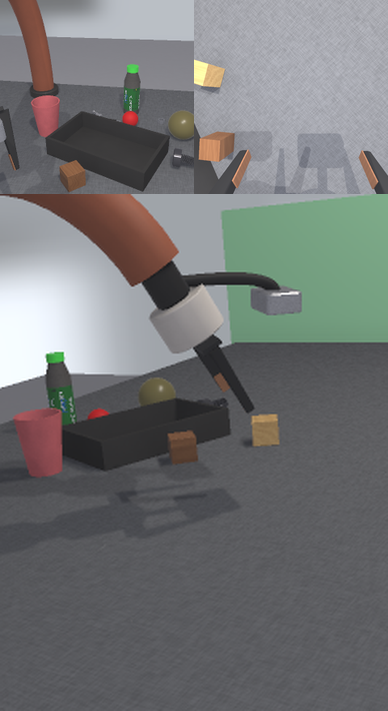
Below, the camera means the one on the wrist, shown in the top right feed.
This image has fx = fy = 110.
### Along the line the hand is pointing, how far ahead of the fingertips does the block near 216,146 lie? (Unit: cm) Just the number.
5.8

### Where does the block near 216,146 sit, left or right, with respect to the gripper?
left

